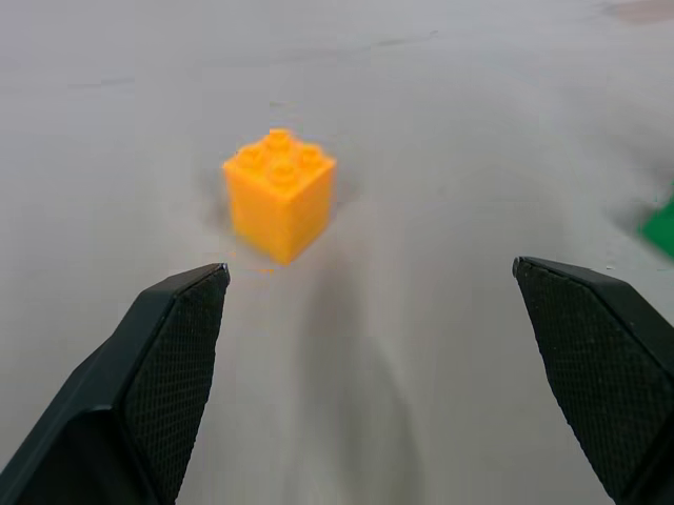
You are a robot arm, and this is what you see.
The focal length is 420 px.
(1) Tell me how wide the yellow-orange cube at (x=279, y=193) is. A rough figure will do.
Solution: 5cm.
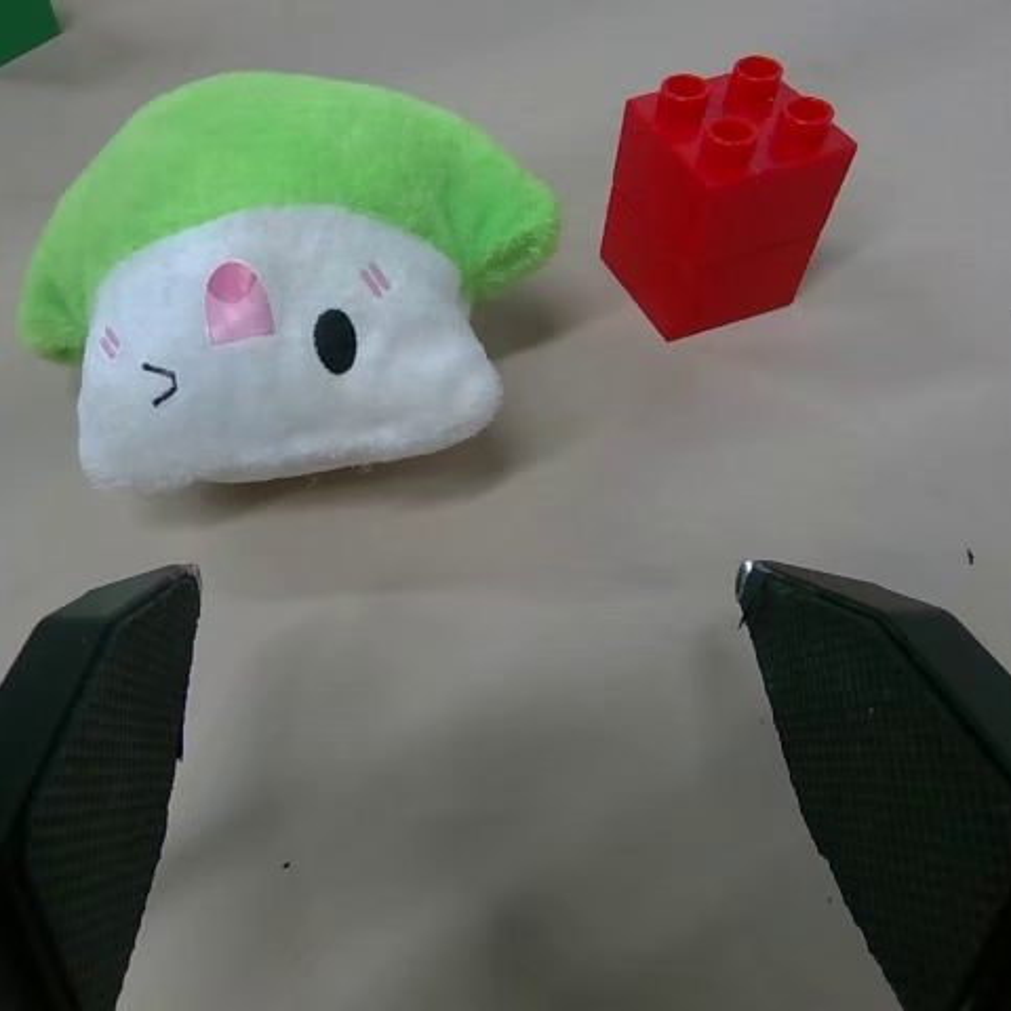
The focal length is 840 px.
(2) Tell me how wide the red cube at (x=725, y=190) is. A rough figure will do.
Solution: 4cm.
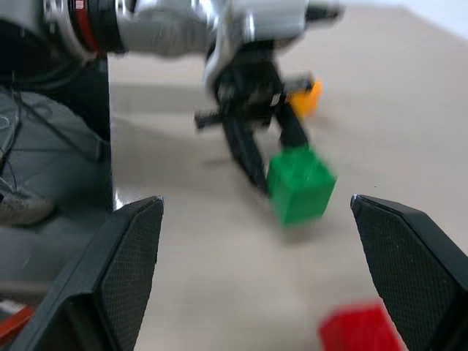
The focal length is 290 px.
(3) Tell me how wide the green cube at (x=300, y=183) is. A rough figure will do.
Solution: 5cm.
